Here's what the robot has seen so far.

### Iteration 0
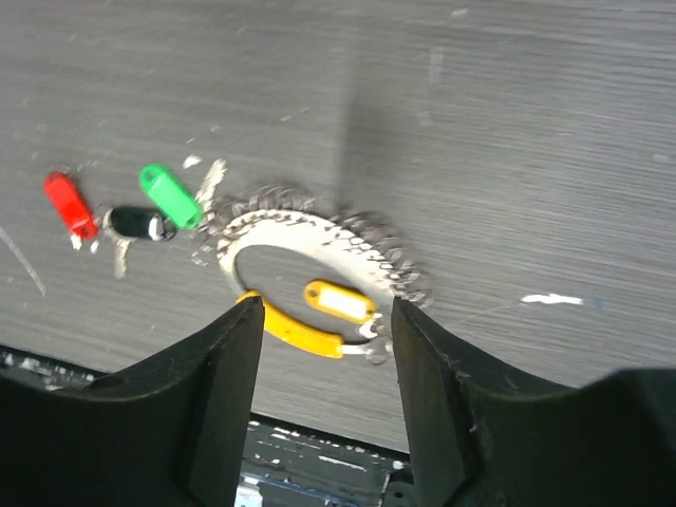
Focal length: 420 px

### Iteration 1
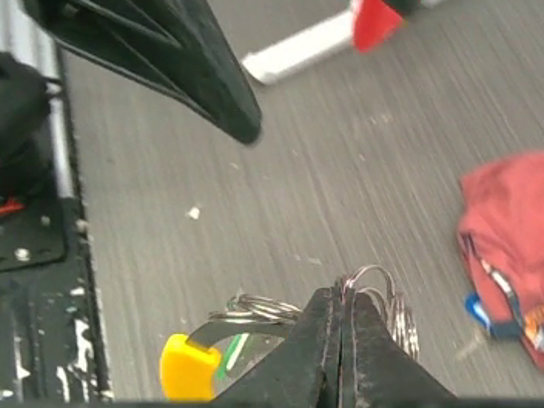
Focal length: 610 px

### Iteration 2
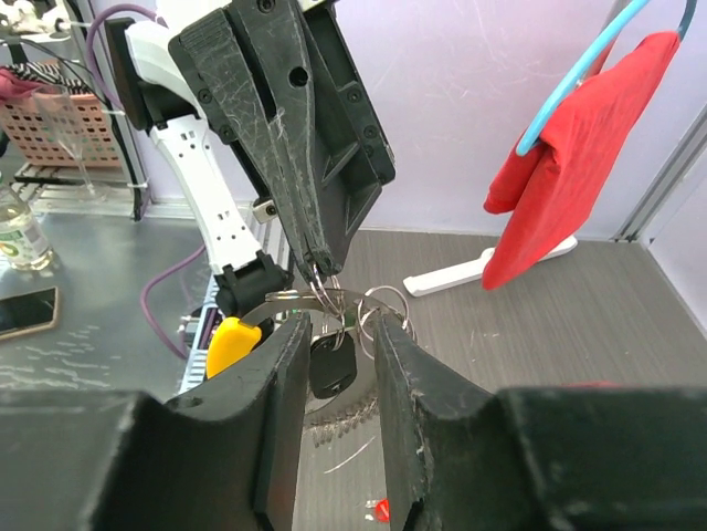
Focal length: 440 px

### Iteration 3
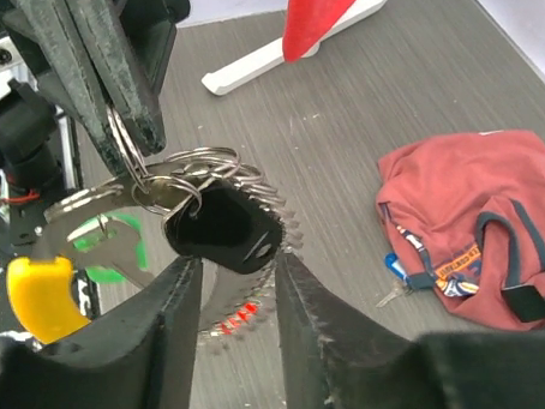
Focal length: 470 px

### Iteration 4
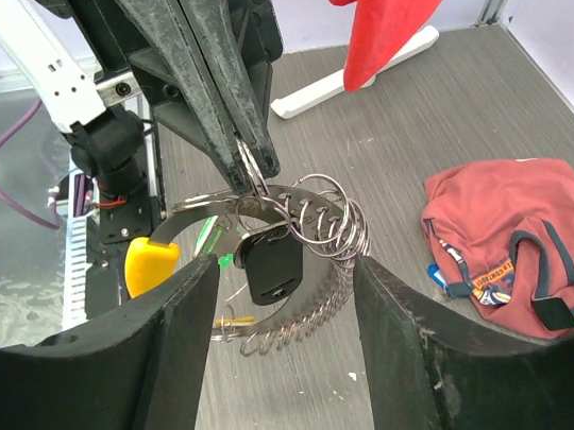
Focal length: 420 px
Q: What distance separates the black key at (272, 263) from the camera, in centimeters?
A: 14.4 cm
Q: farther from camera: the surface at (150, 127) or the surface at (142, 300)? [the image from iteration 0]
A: the surface at (142, 300)
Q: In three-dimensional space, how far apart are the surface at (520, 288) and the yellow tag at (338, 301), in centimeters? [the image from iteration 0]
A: 11.1 cm
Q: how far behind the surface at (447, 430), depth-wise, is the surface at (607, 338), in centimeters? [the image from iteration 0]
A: 17.4 cm
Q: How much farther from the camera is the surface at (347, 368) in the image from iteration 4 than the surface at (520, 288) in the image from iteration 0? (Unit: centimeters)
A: 23.8 cm
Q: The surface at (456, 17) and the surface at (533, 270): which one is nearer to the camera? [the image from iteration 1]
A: the surface at (533, 270)
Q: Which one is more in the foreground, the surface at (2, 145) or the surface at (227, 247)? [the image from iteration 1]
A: the surface at (2, 145)
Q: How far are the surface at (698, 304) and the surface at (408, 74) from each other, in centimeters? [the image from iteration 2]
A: 65.0 cm
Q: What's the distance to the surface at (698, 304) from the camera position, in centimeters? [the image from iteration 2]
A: 76.1 cm
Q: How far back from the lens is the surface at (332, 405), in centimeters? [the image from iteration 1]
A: 8.0 cm
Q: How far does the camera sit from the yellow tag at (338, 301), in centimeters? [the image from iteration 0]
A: 26.9 cm
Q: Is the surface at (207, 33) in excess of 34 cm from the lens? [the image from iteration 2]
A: nope
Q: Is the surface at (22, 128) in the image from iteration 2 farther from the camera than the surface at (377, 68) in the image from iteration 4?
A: yep
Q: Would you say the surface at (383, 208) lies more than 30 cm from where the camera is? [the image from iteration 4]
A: yep
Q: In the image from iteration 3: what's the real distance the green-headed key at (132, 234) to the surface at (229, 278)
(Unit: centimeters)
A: 4.1 cm
